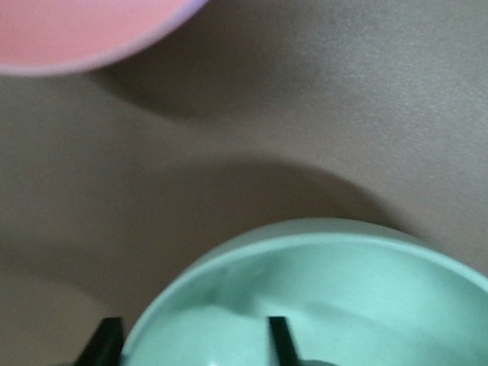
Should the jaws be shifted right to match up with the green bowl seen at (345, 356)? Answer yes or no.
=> yes
